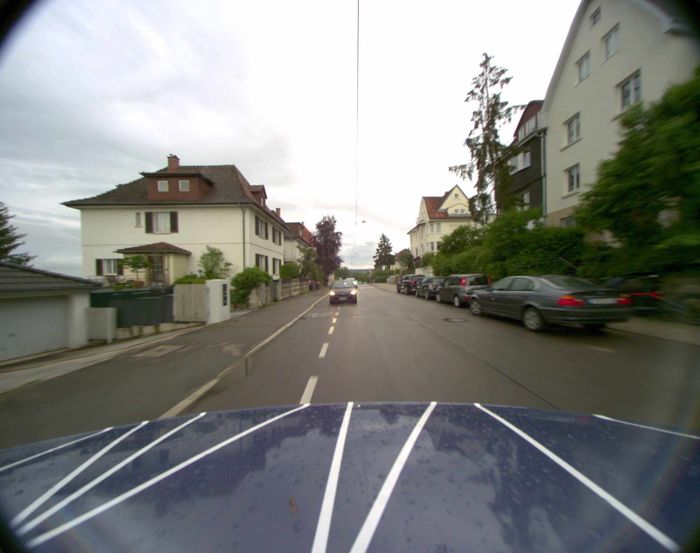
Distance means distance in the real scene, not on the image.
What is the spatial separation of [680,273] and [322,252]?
144ft

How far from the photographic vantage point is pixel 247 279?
41.0 ft

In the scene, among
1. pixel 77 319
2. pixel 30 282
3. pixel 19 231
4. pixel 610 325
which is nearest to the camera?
pixel 610 325

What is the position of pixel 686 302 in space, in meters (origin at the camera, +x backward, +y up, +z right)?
(-5.82, -0.54, 7.94)

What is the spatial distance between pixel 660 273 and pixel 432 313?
6.56m

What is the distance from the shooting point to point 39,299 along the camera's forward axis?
8240 millimetres

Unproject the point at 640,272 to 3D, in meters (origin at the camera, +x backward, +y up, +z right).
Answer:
(-8.28, 0.22, 9.76)

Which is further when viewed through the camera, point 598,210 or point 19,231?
point 19,231

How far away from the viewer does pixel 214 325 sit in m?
9.77

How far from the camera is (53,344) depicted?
878 centimetres

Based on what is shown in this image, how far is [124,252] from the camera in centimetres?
1677

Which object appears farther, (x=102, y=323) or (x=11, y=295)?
(x=102, y=323)

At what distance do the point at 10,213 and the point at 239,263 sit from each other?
79.7 ft

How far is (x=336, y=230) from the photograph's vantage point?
48406mm

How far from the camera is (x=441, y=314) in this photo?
395 inches

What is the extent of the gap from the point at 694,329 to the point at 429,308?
7.43m

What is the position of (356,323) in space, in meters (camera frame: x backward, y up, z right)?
(-9.00, -1.60, 0.19)

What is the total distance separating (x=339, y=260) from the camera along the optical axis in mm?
46820

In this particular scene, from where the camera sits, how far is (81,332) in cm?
932

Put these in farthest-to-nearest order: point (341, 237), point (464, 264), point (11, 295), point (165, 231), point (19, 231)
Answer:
point (341, 237), point (19, 231), point (165, 231), point (464, 264), point (11, 295)

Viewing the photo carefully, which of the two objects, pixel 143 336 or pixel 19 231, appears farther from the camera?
pixel 19 231

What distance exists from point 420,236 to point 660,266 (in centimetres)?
4152

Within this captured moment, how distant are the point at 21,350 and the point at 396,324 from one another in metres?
12.4
